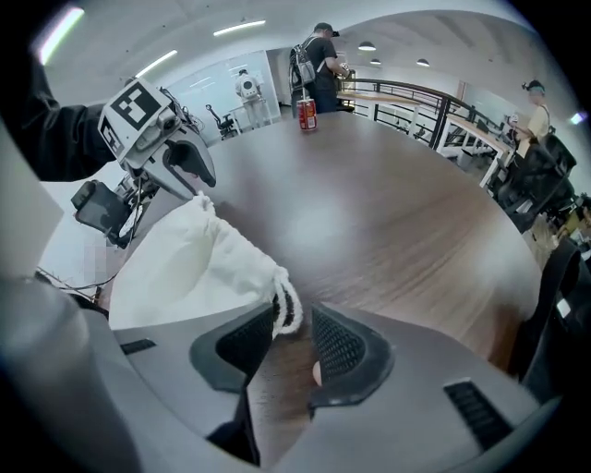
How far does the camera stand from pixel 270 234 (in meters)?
0.163

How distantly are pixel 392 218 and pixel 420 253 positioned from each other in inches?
2.02

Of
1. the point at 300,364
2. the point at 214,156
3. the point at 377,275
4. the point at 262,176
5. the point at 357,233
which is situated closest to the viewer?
the point at 300,364

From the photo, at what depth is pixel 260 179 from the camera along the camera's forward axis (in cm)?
23.6

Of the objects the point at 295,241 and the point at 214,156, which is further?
the point at 214,156

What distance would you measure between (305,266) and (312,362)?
0.084 m

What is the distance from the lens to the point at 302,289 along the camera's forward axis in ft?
0.396

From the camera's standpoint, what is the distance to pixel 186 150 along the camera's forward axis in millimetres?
167

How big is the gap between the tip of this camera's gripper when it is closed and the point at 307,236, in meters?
0.071

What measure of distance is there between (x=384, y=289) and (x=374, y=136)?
1.228 ft

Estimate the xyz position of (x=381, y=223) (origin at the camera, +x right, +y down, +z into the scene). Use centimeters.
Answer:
(10.1, -1.3, 14.5)

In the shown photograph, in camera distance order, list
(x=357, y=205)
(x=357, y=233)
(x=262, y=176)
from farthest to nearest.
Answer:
(x=262, y=176) → (x=357, y=205) → (x=357, y=233)

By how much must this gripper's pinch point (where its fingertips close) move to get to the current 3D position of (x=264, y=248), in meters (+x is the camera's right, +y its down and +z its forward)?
(-0.026, -0.038, 0.046)

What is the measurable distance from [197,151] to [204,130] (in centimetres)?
522.2

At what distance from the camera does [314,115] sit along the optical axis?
32.7 centimetres

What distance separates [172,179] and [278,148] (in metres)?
0.244

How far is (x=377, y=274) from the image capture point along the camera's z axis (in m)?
0.115

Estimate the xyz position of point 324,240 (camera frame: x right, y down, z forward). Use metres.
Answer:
(0.033, 0.007, 0.146)

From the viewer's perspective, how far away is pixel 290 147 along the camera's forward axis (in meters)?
0.299

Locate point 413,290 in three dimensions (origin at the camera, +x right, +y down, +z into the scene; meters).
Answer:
(0.109, 0.051, 0.099)

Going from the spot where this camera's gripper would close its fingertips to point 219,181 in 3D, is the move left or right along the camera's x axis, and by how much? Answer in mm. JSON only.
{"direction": "left", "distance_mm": 152}

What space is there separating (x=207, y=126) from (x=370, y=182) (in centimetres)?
534.7

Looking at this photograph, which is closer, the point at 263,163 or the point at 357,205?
the point at 357,205

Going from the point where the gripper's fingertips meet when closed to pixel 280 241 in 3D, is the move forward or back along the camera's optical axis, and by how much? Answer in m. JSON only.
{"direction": "forward", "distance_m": 0.048}

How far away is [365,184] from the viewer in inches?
7.30

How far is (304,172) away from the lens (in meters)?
0.225

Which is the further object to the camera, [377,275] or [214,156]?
[214,156]
